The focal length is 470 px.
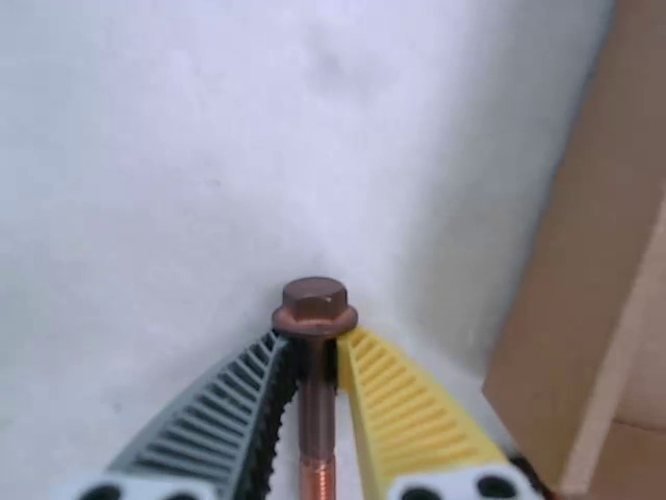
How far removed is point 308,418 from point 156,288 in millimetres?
52

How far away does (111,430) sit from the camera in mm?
132

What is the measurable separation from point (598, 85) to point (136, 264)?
0.124m

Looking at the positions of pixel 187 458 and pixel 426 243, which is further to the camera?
pixel 426 243

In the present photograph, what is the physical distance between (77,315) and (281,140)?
7.1 cm

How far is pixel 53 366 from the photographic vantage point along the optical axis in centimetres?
12.8

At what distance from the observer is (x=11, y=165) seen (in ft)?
0.387

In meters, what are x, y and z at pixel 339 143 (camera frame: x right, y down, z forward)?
(0.002, -0.028, 0.120)

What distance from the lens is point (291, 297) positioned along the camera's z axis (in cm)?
11.4

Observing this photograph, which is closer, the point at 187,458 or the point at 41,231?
the point at 187,458

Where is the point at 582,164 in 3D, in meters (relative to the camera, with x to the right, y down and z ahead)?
(0.060, -0.021, 0.113)

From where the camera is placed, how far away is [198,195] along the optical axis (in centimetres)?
12.1

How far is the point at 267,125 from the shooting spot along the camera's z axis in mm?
119

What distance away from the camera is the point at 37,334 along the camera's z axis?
12.6 cm

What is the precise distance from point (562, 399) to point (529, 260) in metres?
0.042

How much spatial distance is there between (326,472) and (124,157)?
0.320ft

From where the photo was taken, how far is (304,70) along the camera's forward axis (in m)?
0.117

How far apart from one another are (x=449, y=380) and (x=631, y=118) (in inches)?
3.10

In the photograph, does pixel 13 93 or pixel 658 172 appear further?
pixel 13 93

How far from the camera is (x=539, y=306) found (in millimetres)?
114

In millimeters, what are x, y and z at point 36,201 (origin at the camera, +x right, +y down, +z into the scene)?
(-75, -13, 120)
